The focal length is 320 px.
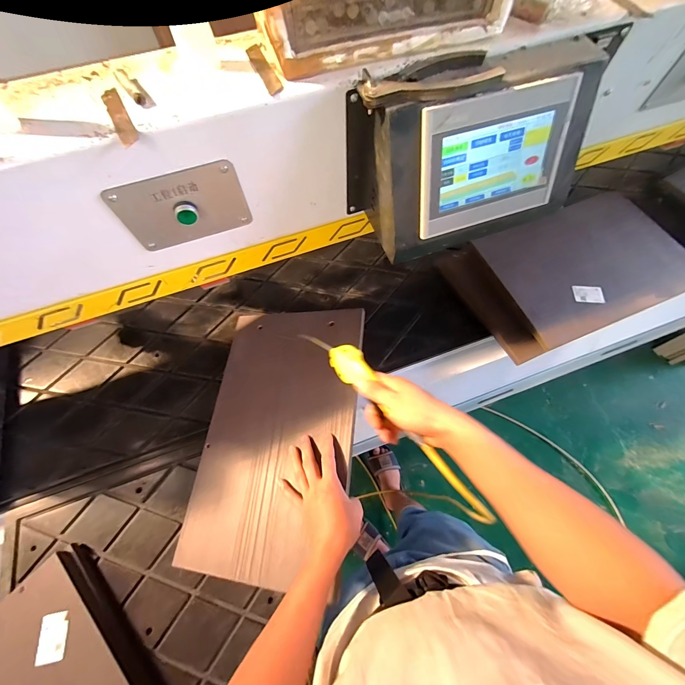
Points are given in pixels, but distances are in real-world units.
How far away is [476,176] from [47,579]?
0.905m

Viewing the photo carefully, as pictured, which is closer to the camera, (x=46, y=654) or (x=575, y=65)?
(x=575, y=65)

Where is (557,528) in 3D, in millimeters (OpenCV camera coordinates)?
(230, 199, 342)

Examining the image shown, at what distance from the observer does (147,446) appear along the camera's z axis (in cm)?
65.7

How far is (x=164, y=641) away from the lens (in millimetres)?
522

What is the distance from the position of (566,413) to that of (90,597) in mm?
1797

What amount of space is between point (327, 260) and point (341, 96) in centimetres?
48.7

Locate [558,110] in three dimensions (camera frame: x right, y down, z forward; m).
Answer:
(0.264, -0.283, 0.389)

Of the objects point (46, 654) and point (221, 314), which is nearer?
point (46, 654)

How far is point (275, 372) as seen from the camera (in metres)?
0.659

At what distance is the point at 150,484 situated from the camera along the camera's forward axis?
0.626m

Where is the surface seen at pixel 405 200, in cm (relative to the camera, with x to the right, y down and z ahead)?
(8.1, -18.2, 40.9)

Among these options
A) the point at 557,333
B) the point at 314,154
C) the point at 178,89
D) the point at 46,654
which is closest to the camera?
the point at 178,89

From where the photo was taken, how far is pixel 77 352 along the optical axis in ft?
2.442

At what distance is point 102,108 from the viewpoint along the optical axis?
33.5 cm

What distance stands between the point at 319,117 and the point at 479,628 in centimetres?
56.9

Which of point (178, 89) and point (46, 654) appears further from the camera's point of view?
point (46, 654)

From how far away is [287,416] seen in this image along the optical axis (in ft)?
2.018

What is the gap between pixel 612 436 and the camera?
149.5cm

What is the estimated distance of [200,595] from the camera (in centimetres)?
54.6

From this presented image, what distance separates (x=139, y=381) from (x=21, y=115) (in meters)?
0.516

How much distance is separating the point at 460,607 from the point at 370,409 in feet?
0.795

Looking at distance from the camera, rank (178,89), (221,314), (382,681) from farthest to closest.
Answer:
1. (221,314)
2. (178,89)
3. (382,681)
